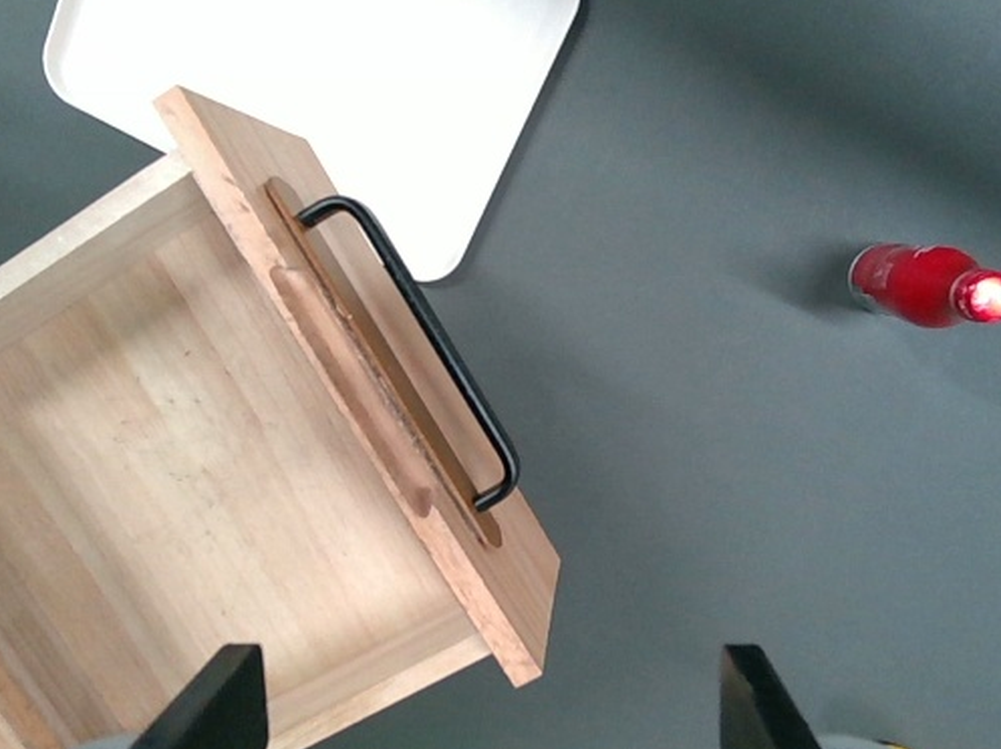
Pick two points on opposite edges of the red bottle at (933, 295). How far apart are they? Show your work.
True size: about 5.0 cm
Edge pixels: (932, 327), (936, 246)
Size in the image = sqrt((936 - 932)^2 + (327 - 246)^2) = 81 px
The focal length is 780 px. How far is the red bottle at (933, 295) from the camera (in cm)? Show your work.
Distance = focal length * true size / size in the image = 780 * 5.0 / 81 = 48.1 cm
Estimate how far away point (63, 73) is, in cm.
64.1
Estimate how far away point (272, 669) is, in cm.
48.2
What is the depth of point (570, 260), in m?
0.627
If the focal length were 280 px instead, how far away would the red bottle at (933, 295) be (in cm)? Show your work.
Distance = focal length * true size / size in the image = 280 * 5.0 / 81 = 17.3 cm
